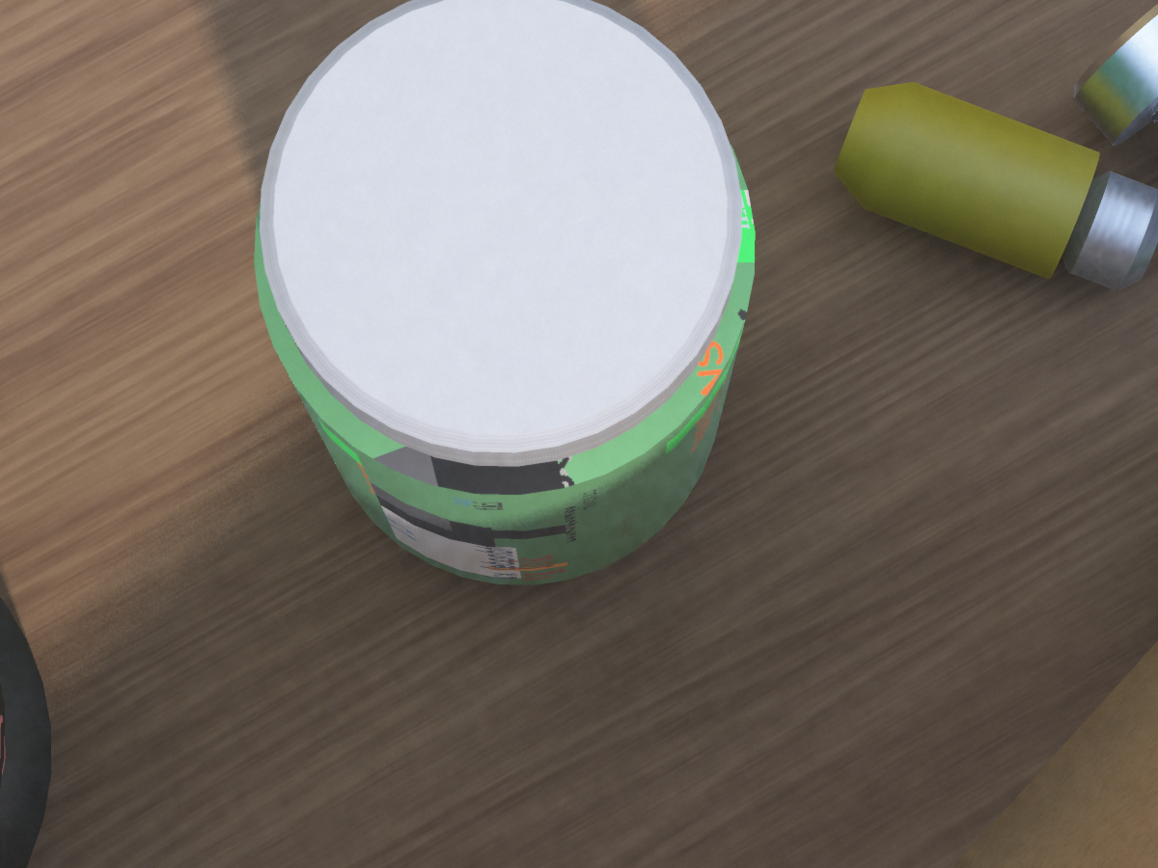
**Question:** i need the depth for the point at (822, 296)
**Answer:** 50.2 cm

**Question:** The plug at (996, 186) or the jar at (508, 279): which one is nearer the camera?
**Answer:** the jar

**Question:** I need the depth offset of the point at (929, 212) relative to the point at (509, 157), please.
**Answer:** 11.1 cm

